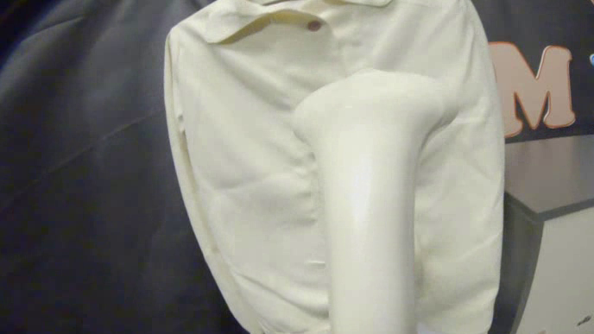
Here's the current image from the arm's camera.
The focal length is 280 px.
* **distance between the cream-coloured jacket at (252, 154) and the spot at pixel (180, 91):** 5.1 inches
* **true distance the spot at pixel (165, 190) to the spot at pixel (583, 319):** 33.4 inches
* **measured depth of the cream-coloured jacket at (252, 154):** 12.1 inches
